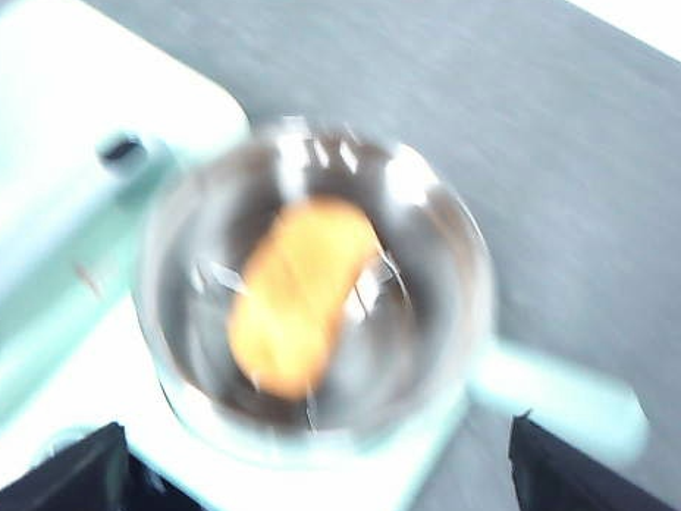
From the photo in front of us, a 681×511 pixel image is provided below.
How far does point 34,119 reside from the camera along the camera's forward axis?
358 mm

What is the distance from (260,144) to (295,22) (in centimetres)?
26.9

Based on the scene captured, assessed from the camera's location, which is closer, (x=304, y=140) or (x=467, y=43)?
(x=304, y=140)

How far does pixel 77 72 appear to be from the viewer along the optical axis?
375 millimetres

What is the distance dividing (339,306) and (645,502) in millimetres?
202

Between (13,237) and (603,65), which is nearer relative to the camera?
(13,237)

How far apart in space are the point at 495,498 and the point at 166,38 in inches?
15.73

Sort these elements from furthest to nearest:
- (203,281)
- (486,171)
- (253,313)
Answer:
1. (486,171)
2. (203,281)
3. (253,313)

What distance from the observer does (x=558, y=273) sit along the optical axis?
18.30 inches

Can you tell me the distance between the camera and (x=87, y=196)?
301mm

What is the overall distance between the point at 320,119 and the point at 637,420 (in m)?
0.30

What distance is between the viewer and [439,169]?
490 mm

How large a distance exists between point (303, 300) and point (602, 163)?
328 millimetres

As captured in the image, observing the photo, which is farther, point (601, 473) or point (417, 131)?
point (417, 131)

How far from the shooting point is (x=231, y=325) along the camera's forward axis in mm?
287

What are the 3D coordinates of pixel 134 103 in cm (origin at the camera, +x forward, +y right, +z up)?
(37.0, -11.5, 8.5)

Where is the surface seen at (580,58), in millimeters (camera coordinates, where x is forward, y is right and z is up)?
(559, 196, 161)

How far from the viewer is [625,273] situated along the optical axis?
47.3cm

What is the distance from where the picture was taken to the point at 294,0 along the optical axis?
0.55 m

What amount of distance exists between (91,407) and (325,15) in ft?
1.19

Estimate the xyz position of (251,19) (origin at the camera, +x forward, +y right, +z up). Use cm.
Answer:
(53.0, -7.0, 18.6)

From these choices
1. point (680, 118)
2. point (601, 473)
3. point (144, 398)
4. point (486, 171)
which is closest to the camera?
point (601, 473)

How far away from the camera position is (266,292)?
0.28 metres
